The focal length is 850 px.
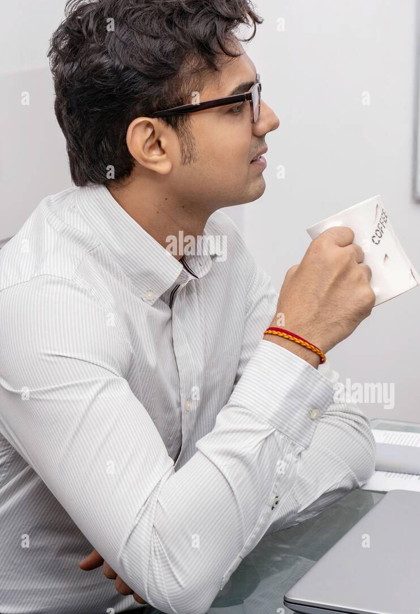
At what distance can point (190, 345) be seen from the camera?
3.84 ft

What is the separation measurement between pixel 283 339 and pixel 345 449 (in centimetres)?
23

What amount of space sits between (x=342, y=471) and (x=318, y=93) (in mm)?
1858

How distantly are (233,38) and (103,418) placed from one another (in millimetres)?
561

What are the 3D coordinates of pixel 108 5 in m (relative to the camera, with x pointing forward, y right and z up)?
(1.15, -0.14, 0.41)

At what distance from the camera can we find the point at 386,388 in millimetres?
2776

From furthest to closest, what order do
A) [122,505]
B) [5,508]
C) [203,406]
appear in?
[203,406]
[5,508]
[122,505]

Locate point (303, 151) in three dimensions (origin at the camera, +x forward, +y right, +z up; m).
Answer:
(2.78, 0.31, 0.51)

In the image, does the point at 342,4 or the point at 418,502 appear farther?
the point at 342,4

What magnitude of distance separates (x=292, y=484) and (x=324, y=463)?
8 centimetres

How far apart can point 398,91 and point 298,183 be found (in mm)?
437

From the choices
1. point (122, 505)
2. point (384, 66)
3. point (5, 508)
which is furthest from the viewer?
point (384, 66)

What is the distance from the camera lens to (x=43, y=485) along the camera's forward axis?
105cm

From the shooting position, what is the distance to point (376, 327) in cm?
277

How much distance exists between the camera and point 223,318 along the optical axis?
127 cm

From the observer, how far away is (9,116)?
2129 mm

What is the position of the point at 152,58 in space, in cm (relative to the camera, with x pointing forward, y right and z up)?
(110, -7, 33)

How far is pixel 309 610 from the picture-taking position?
2.59ft

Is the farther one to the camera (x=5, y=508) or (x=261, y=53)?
(x=261, y=53)

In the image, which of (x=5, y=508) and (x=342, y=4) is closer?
(x=5, y=508)

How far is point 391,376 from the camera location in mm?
2785

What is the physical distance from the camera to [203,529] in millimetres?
878

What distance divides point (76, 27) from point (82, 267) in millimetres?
362
